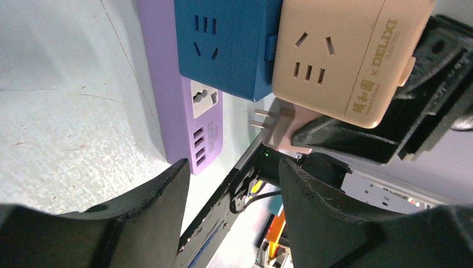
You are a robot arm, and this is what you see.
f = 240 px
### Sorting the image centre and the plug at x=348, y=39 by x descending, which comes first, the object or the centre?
the object

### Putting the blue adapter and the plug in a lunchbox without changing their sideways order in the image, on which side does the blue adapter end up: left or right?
left

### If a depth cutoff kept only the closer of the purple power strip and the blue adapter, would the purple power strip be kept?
no

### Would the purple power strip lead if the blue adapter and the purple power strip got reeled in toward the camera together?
no

